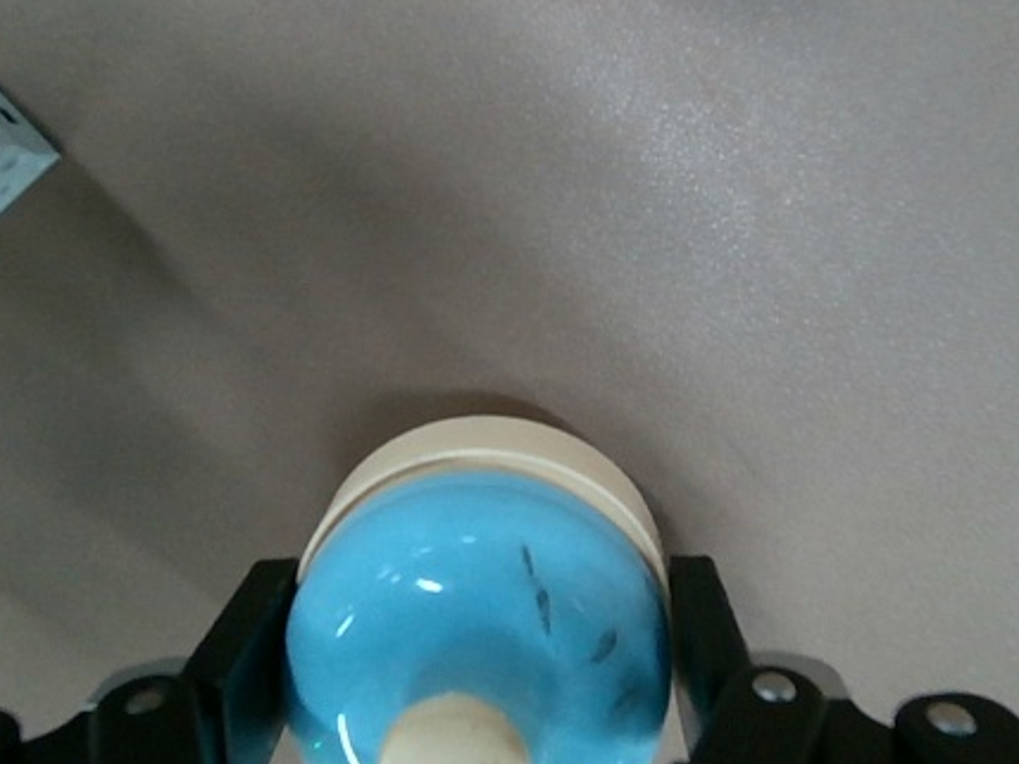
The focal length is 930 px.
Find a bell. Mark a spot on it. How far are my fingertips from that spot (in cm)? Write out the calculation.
Where the fingertips would meet: pixel (482, 596), depth: about 16.4 cm
Bell: pixel (491, 605), depth: about 12.3 cm
Ahead = object depth - fingertip depth = 12.3 - 16.4 = -4.1 cm
Right of the fingertips: about 0.4 cm
Down from the fingertips: about -1.3 cm
Distance = sqrt(ahead^2 + right^2 + down^2) = sqrt((-4.1)^2 + 0.4^2 + (-1.3)^2) = 4.3 cm
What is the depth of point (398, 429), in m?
0.16
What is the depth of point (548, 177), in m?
0.16
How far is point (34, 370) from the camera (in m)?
0.16
